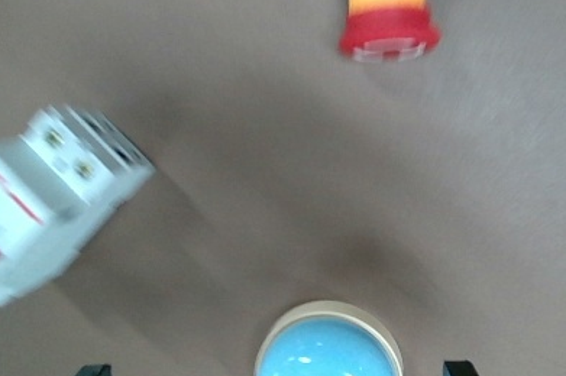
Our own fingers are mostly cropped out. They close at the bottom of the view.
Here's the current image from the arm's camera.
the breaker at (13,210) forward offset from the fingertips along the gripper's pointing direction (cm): 3.6
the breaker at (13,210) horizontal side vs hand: left
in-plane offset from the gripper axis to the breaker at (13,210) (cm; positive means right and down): -9.3, -4.1
